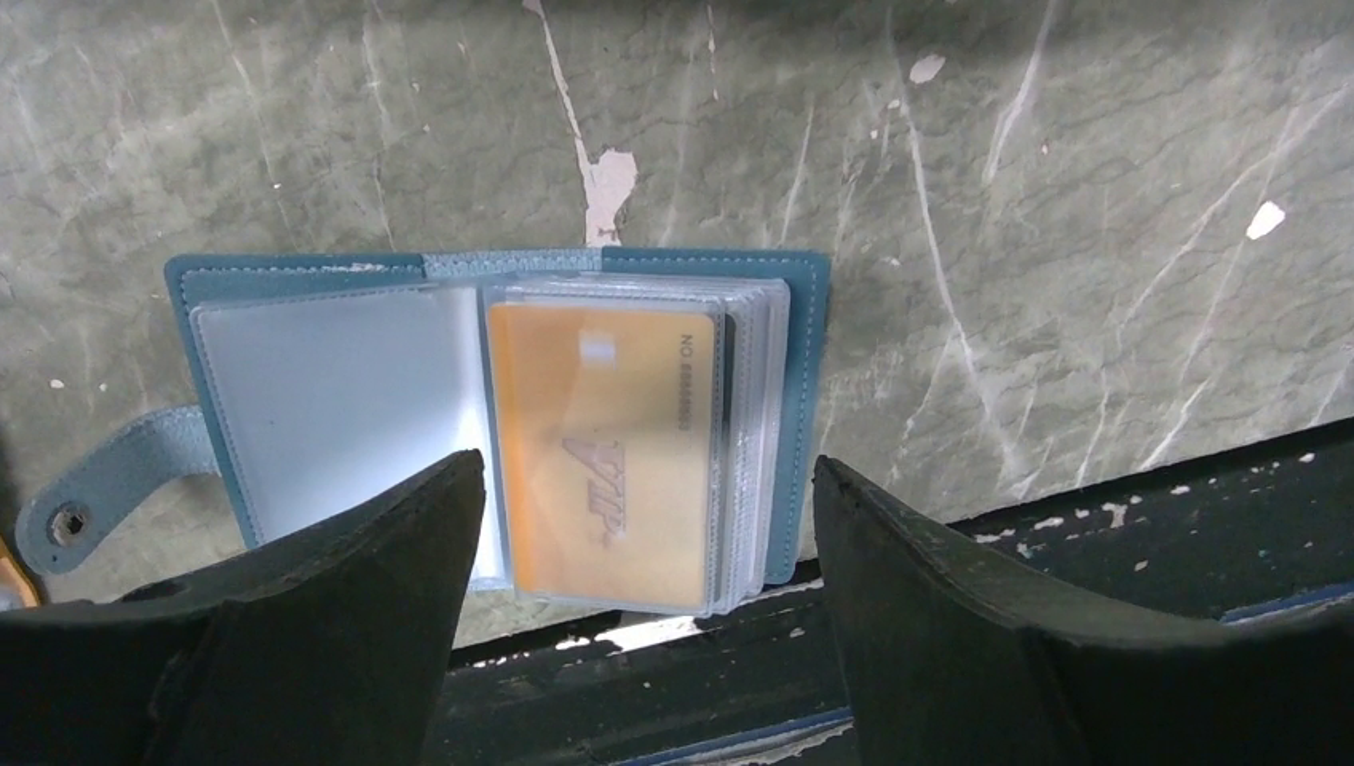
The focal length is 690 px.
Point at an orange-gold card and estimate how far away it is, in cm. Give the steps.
Position in the image: (604, 371)
Edge pixels: (499, 452), (708, 460)
Size in the image = √((708 − 499)² + (460 − 452)²) = 209 px
Actual size ≈ 5.4 cm
Depth = focal length × actual size / size in the image = 690 × 5.4 / 209 = 17.8 cm
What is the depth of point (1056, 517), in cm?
22.1
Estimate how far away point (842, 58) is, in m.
0.160
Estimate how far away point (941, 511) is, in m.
0.216
